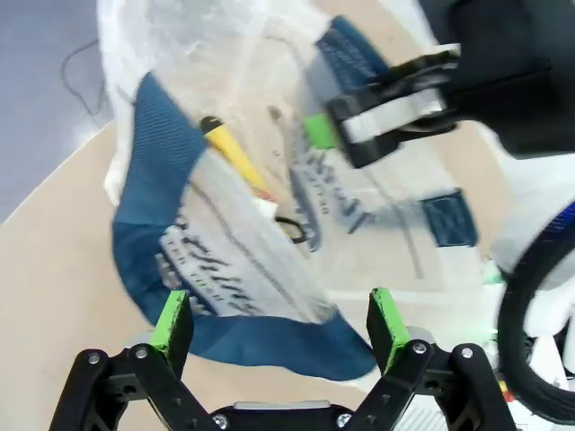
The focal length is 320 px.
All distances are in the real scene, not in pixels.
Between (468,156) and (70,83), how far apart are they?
147.5 centimetres

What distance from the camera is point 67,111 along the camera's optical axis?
104.7cm

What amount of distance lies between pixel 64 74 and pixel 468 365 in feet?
5.21

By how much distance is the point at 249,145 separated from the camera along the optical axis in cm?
40.4

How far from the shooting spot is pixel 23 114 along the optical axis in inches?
37.88

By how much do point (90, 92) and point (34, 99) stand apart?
10.94 inches

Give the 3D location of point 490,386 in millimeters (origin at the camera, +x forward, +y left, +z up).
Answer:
(79, -61, -48)

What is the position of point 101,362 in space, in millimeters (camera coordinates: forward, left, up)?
(88, 63, -43)

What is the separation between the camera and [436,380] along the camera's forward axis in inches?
3.73

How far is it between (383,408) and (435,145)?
0.60 metres

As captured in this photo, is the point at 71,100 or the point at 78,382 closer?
the point at 78,382

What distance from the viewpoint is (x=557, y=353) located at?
3.054 feet

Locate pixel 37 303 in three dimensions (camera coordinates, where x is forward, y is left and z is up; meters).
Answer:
(0.305, 0.317, -0.088)

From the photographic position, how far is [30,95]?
97.3cm

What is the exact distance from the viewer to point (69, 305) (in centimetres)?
32.4

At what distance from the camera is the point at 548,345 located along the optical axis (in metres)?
0.89

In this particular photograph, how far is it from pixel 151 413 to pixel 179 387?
1.161 feet

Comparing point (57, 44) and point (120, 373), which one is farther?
point (57, 44)

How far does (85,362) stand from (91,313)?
31.0 cm

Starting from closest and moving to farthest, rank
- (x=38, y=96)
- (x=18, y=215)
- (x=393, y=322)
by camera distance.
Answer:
(x=393, y=322)
(x=18, y=215)
(x=38, y=96)

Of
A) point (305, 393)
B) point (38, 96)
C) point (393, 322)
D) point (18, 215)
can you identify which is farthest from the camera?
point (38, 96)

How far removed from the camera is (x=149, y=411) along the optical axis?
0.34 m
